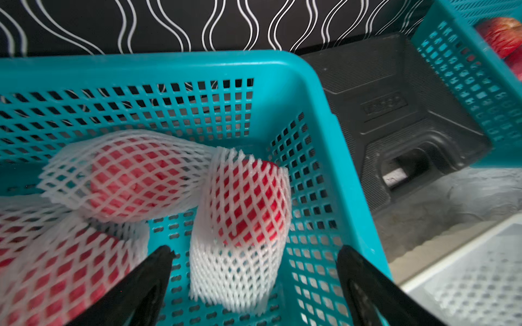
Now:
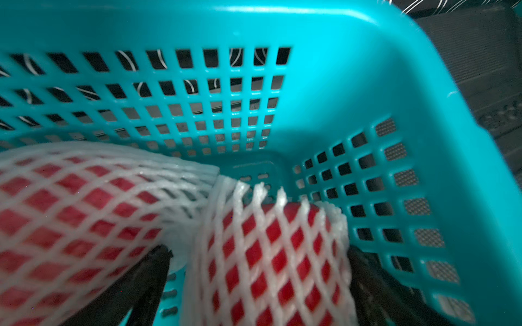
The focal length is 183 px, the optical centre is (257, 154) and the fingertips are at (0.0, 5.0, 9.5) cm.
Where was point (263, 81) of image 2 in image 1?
[241, 95]
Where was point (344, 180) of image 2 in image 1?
[288, 148]
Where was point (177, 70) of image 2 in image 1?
[198, 90]
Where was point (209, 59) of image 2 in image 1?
[213, 85]
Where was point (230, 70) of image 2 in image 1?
[223, 90]
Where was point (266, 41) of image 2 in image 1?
[240, 76]
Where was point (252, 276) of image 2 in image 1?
[234, 193]
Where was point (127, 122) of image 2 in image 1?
[168, 118]
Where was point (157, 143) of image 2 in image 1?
[182, 131]
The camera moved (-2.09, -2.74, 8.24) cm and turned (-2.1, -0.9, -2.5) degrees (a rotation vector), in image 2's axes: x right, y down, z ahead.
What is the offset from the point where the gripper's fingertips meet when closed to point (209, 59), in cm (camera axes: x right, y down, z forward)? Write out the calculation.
In image 1: (213, 85)
Lens distortion: small, but non-square pixels can throw off triangulation
Depth ≈ 9.2 cm
Right of the camera ≈ -2.4 cm
Down from the camera ≈ -4.5 cm
From the fingertips = (right, down, depth) - fingertips = (-2.4, -4.5, 9.2) - (0.0, 5.0, 9.5) = (-2.4, -9.5, -0.3) cm
Between the fingers? no
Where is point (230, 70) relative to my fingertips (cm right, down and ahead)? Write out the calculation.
In image 1: (223, 90)
Lens distortion: small, but non-square pixels can throw off triangulation
Depth ≈ 8.5 cm
Right of the camera ≈ -1.3 cm
Down from the camera ≈ -3.6 cm
From the fingertips = (right, down, depth) - fingertips = (-1.3, -3.6, 8.5) - (0.0, 5.0, 9.5) = (-1.3, -8.6, -1.0) cm
Between the fingers? no
